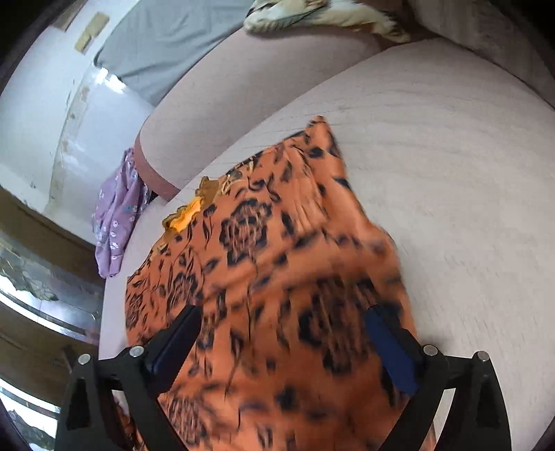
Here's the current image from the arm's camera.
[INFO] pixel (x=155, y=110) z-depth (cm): 44.5
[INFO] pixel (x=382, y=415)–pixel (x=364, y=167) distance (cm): 18.5
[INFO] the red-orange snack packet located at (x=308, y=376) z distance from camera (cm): not visible
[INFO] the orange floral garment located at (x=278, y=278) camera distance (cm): 16.7
